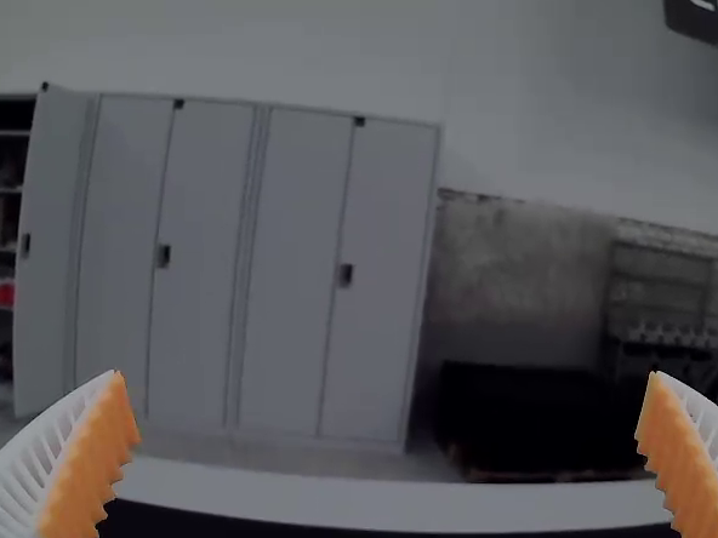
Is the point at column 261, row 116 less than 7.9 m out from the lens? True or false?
True
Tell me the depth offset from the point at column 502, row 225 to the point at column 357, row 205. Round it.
Roughly -0.7 m
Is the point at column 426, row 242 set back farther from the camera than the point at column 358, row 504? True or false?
True
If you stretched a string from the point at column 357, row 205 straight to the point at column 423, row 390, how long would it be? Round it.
Roughly 1.3 m
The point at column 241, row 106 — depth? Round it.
Roughly 3.3 m
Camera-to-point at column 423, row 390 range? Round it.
Roughly 4.0 m
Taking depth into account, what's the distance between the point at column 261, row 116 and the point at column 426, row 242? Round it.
Roughly 1.1 m
